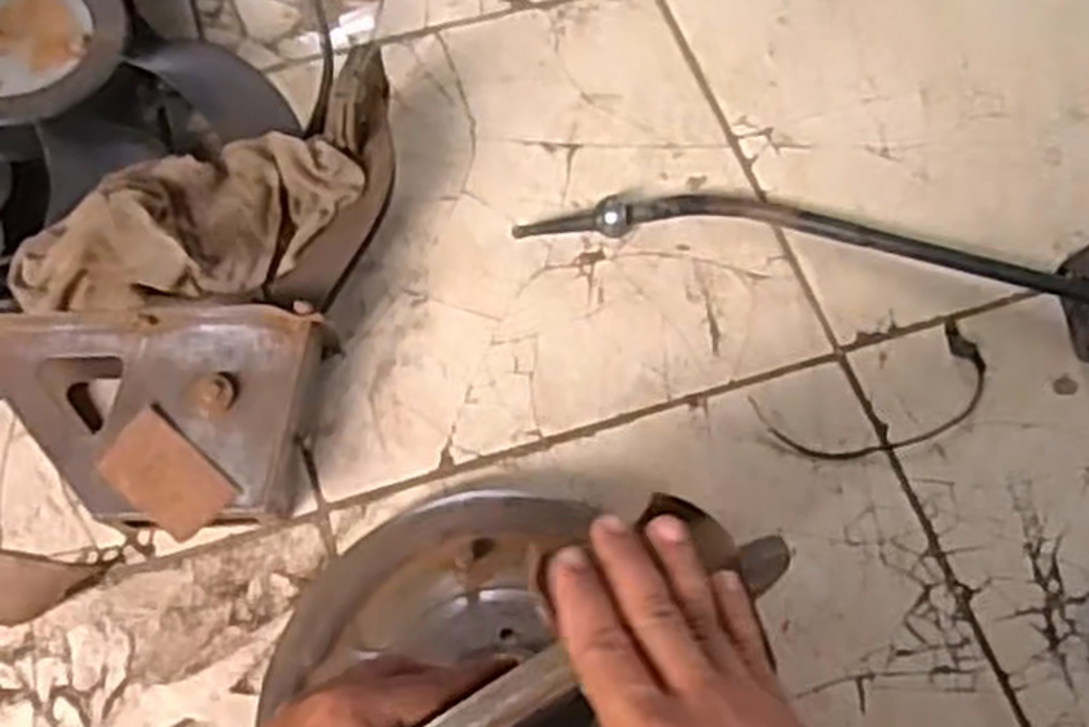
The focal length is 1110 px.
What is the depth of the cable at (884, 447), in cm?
85.1
